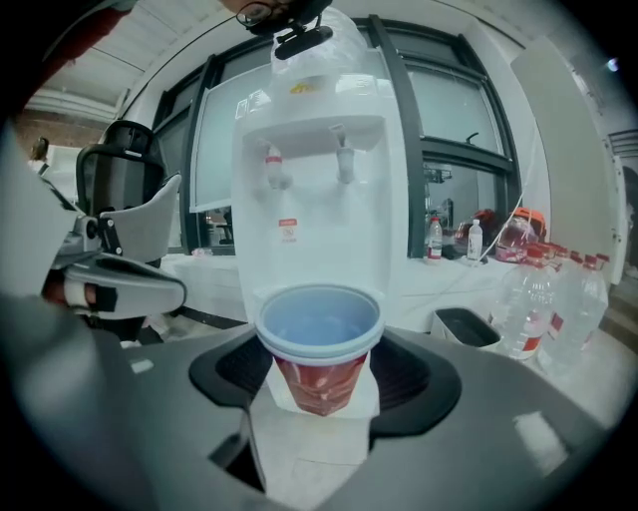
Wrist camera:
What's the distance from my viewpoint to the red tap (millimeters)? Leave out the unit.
204
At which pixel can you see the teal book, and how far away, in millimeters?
not found
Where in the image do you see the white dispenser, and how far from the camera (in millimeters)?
(316,189), 249 millimeters
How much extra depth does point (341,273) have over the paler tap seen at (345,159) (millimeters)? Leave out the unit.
76
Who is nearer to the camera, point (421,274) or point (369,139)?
point (369,139)
